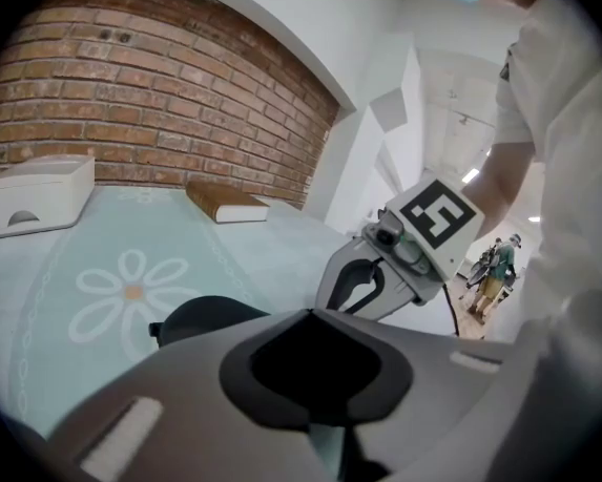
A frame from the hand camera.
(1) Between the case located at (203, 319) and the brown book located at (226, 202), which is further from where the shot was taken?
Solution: the brown book
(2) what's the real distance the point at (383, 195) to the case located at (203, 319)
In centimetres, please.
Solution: 264.6 centimetres
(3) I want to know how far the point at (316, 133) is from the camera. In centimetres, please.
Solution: 78.2 centimetres
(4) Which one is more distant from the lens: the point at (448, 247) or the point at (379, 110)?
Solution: the point at (379, 110)
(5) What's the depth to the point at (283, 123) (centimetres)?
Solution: 61.8 centimetres
